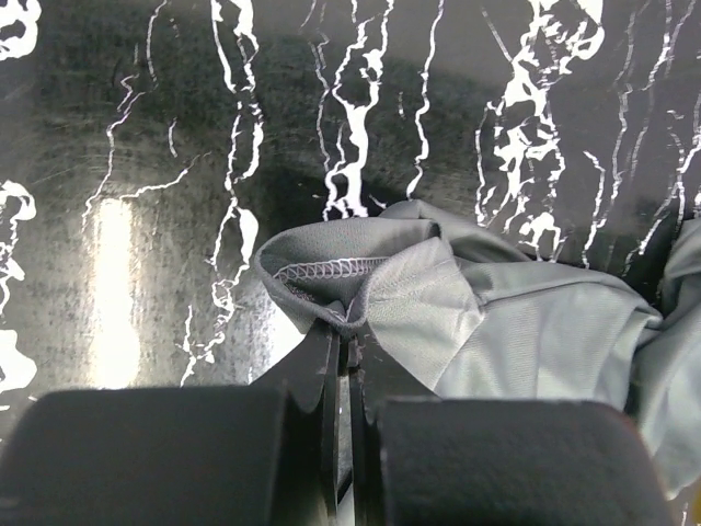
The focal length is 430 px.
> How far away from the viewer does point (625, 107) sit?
10.5 inches
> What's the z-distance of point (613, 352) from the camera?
10.8 inches
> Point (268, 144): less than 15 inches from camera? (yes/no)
Yes
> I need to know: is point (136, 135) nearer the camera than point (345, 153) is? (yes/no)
Yes
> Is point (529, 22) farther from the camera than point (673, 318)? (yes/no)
No
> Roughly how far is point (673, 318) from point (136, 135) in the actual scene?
13.4 inches
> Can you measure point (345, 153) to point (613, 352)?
8.4 inches
